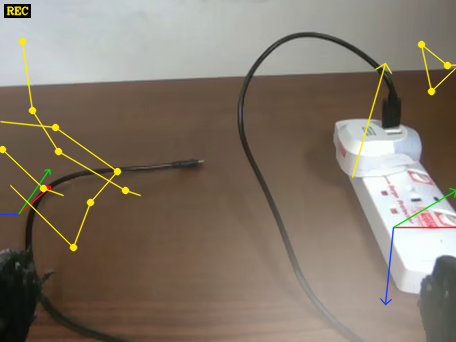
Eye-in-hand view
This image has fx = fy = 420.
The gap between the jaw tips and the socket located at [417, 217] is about 265mm.
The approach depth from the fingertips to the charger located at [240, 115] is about 344mm.
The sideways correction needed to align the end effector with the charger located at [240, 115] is 5mm to the right.
